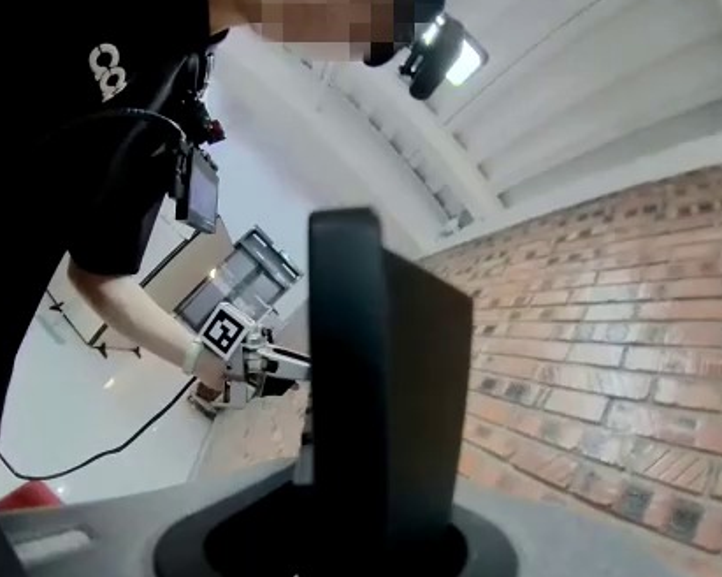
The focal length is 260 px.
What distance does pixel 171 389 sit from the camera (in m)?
2.613

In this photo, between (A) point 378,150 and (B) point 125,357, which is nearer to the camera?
(A) point 378,150

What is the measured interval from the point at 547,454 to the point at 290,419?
3.938 feet

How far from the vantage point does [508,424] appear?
454 millimetres

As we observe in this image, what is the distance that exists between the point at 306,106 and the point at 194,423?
3.279 metres

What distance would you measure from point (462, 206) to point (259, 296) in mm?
4078

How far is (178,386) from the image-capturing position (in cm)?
284.9

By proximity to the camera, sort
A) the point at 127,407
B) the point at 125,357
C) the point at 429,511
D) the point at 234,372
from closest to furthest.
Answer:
the point at 429,511 < the point at 234,372 < the point at 127,407 < the point at 125,357

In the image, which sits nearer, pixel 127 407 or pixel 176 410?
pixel 127 407

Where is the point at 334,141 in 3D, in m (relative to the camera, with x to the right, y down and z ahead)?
(-0.179, -1.074, 1.847)

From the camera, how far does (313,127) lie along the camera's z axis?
180.2 centimetres

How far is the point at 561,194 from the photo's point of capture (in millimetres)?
1097

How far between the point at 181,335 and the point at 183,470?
221.1 cm

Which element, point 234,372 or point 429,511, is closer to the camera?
point 429,511

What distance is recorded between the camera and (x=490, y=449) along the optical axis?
0.434 meters

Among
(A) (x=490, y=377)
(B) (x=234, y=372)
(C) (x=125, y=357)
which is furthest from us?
(C) (x=125, y=357)

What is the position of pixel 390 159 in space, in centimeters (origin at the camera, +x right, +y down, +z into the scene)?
(23.4, -99.9, 199.1)

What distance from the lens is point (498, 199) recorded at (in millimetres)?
1712

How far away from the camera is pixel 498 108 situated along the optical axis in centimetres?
130.1

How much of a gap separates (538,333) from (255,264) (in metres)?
5.019

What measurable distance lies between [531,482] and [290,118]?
237.6 centimetres

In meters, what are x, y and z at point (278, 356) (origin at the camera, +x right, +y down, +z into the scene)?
(-0.131, 0.106, 0.397)

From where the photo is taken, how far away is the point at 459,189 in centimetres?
169.3
